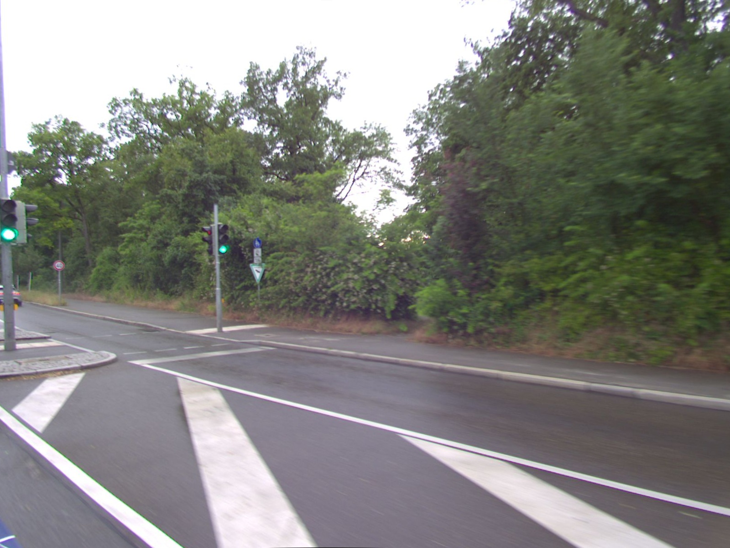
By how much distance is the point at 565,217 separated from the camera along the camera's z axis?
10.4 m

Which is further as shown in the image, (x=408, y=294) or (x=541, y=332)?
(x=408, y=294)

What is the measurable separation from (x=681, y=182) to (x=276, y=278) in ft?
36.6

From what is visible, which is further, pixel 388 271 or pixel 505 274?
pixel 388 271

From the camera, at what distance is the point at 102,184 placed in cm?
4799

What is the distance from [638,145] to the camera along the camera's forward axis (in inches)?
303

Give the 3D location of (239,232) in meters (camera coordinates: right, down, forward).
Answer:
(-4.92, -1.57, 17.48)

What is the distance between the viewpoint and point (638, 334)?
8812 mm

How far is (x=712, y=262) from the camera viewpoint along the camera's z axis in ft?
27.2

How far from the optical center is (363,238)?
1497 cm

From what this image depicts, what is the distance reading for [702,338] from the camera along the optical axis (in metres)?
8.32

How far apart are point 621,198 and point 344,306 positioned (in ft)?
24.9

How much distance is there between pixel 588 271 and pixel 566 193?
5.81 feet

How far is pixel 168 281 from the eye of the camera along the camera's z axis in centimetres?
3034

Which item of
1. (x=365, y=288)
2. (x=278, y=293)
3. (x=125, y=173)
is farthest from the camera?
(x=125, y=173)

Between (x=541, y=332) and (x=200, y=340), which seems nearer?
(x=541, y=332)

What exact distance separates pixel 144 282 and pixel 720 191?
1274 inches

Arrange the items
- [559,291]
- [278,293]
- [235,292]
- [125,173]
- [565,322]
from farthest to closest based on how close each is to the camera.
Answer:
[125,173] > [235,292] > [278,293] > [559,291] > [565,322]

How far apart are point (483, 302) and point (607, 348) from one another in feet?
8.48

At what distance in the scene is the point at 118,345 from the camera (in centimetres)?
1092

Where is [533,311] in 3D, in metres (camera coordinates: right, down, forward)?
(3.73, 0.82, 10.51)

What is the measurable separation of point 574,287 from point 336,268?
280 inches

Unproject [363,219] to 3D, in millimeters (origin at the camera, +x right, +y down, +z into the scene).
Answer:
(-75, -1844, 15859)
